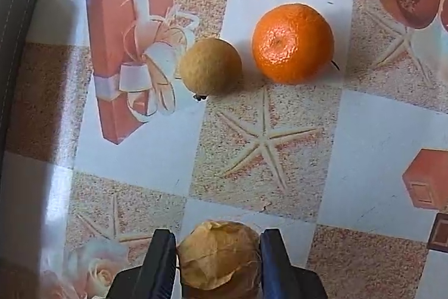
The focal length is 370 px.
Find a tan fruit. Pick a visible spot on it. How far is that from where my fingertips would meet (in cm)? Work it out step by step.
Where the fingertips would meet: at (220, 246), depth ≈ 12.9 cm
Tan fruit: at (210, 67), depth ≈ 15.4 cm
Forward = object depth - fingertip depth = 15.4 - 12.9 = 2.5 cm
Right of the fingertips ≈ -0.4 cm
Down from the fingertips ≈ -6.9 cm
Distance = sqrt(forward^2 + right^2 + down^2) = sqrt(2.5^2 + (-0.4)^2 + (-6.9)^2) = 7.3 cm
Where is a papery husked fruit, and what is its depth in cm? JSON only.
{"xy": [219, 265], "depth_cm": 10.6}
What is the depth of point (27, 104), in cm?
19.2
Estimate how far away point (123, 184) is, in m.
0.18
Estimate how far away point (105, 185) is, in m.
0.18
